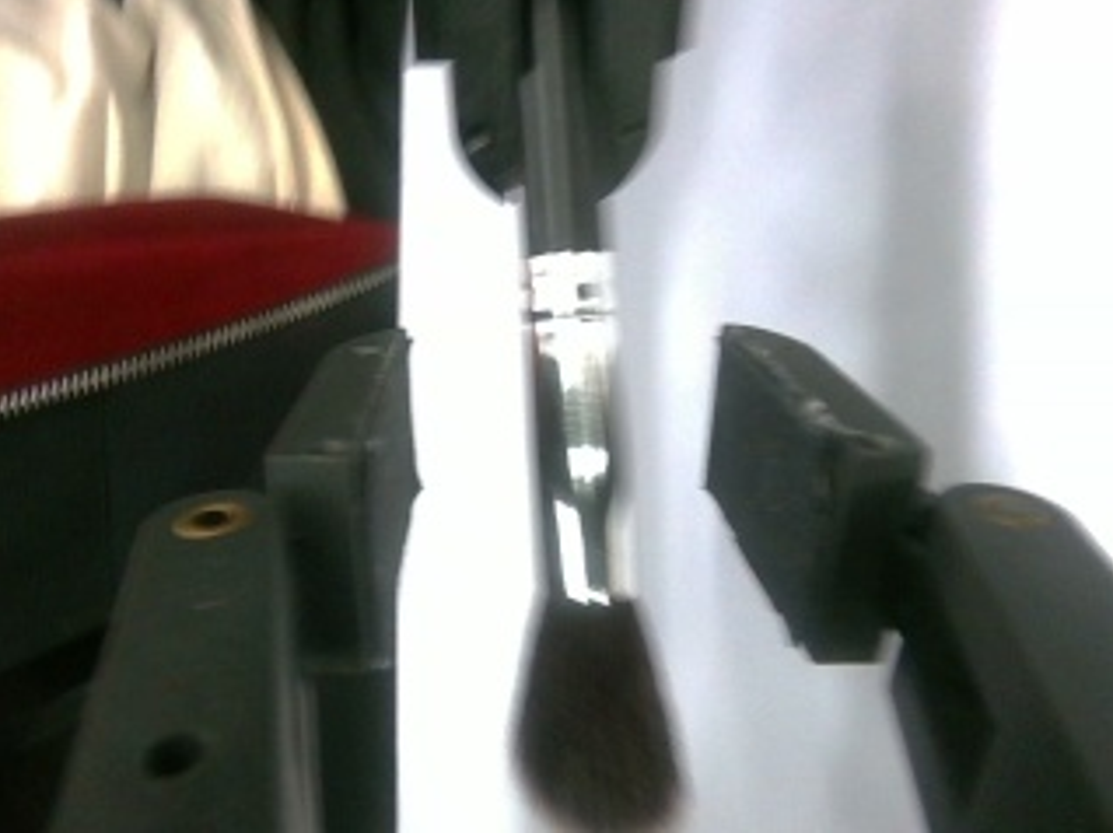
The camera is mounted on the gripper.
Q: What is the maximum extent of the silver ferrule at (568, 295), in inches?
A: 1.7
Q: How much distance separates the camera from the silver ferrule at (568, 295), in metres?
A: 0.094
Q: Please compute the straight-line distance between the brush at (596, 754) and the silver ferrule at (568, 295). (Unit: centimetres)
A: 5.6
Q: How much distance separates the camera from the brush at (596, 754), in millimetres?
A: 92
